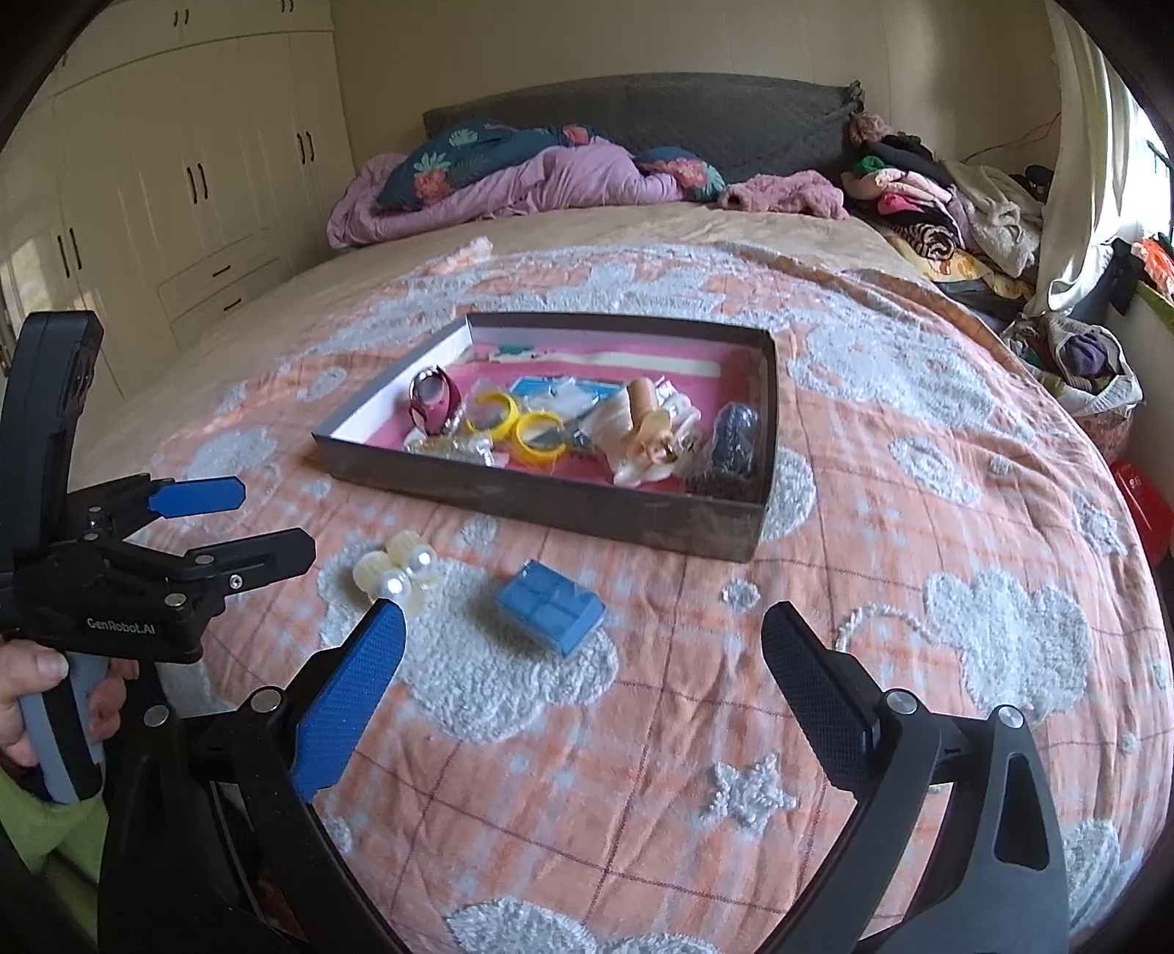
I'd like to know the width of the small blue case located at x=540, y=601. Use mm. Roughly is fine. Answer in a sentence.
The small blue case located at x=540, y=601 has a width of 32 mm.
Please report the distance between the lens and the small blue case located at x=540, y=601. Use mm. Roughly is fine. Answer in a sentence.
From the viewpoint of this photo, the small blue case located at x=540, y=601 is 197 mm away.
